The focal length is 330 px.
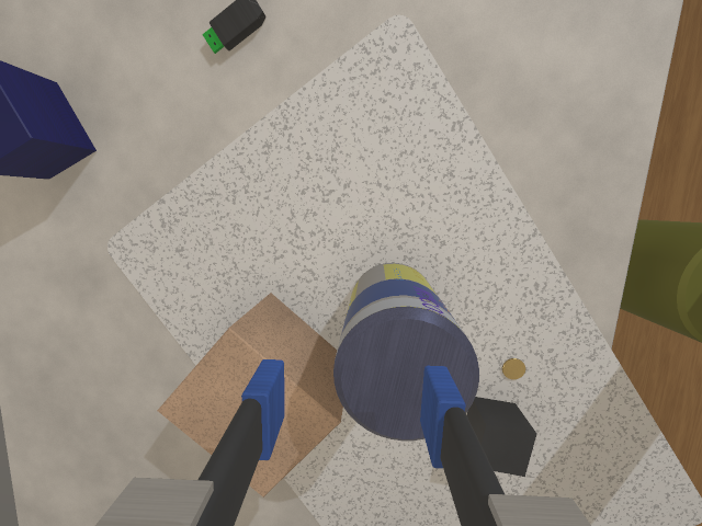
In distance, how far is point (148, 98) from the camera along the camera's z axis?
0.822 feet

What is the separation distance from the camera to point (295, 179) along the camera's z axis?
0.253 m

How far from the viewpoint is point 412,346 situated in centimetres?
14.1

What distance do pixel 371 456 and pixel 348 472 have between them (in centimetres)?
2.8

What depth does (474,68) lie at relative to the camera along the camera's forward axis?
23.1 cm

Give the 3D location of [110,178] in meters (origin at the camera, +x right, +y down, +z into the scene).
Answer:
(-0.195, -0.069, 0.264)

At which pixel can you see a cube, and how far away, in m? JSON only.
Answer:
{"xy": [502, 434], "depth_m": 0.238}

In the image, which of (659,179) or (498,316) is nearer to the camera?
(498,316)

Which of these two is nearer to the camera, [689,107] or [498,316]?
[498,316]

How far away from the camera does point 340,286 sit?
0.265 metres

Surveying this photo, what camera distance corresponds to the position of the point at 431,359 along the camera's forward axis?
0.142 meters

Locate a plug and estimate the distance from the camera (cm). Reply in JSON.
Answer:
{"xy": [234, 24], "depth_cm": 22.8}

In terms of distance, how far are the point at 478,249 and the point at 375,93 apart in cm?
14.0

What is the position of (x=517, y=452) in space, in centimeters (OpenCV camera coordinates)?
(12.2, 13.9, 23.9)

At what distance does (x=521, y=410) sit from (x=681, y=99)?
0.676m

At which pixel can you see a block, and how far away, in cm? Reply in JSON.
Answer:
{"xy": [37, 126], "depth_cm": 21.8}

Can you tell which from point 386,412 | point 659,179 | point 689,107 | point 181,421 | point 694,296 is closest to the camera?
point 386,412

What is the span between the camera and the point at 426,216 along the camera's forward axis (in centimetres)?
25.1

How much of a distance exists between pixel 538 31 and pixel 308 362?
27.8 cm

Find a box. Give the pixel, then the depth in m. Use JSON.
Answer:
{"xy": [233, 370], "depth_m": 0.196}

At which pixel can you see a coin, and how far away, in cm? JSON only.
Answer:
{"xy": [513, 368], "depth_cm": 26.5}

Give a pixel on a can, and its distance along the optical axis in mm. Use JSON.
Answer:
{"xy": [398, 351], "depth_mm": 142}

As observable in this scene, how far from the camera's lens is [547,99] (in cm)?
23.1
